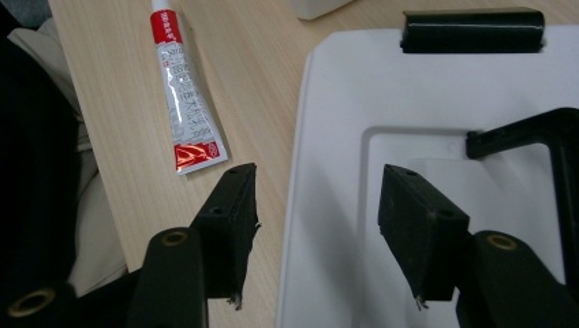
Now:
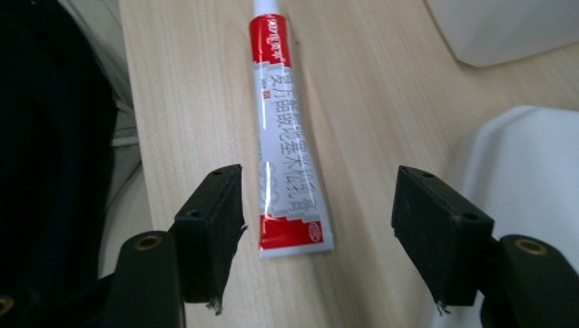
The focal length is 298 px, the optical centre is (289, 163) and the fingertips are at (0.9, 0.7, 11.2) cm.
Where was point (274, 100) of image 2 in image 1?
[171, 66]
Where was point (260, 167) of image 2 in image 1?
[169, 114]
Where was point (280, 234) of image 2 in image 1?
[189, 156]
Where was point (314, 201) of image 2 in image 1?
[209, 128]
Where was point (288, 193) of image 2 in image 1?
[190, 126]
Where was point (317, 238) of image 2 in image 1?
[215, 153]
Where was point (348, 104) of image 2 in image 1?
[230, 63]
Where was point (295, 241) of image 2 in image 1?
[200, 158]
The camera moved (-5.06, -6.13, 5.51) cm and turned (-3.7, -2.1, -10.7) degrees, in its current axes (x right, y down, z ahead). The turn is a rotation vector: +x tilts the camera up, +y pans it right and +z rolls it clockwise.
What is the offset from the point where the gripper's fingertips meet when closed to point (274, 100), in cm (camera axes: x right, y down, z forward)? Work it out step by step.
Same point in image 1: (171, 66)
Lens distortion: small
With the camera's turn undone = (171, 66) rotated by (3.7, 2.1, 10.7) degrees = (203, 26)
Shift in y = 26 - 100 = -74 px
Pixels from centre = 26 - 163 = -137 px
Depth = (focal length × move down - pixels from centre × move ahead) / shift = (298 × (-6.13) - (-137) × 5.51) / (-74) = (-1826.74 - (-754.87)) / (-74) = -1071.87 / (-74) = 14.5 cm
Right of the camera = (x - centre x) × depth / focal length = (274 - 289) × 14.5 / 298 = -0.7 cm
Down from the camera = (y - centre y) × depth / focal length = (100 - 163) × 14.5 / 298 = -3.1 cm
From the fingertips = (right, down, depth) - fingertips = (-0.7, -3.1, 14.5) - (0.9, 0.7, 11.2) = (-1.6, -3.8, 3.3) cm
If I closed now, would that point be between the fingertips? no
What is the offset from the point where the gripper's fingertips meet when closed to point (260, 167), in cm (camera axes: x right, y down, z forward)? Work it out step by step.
Same point in image 1: (169, 114)
Lens distortion: small
With the camera's turn undone = (169, 114) rotated by (3.7, 2.1, 10.7) degrees = (193, 74)
Shift in y = 74 - 167 = -93 px
Pixels from centre = 74 - 163 = -89 px
Depth = (focal length × move down - pixels from centre × move ahead) / shift = (298 × (-6.13) - (-89) × 5.51) / (-93) = (-1826.74 - (-490.39)) / (-93) = -1336.35 / (-93) = 14.4 cm
Right of the camera = (x - centre x) × depth / focal length = (260 - 289) × 14.4 / 298 = -1.4 cm
Down from the camera = (y - centre y) × depth / focal length = (167 - 163) × 14.4 / 298 = 0.2 cm
From the fingertips = (right, down, depth) - fingertips = (-1.4, 0.2, 14.4) - (0.9, 0.7, 11.2) = (-2.3, -0.5, 3.2) cm
If I closed now, would that point be between the fingertips? no
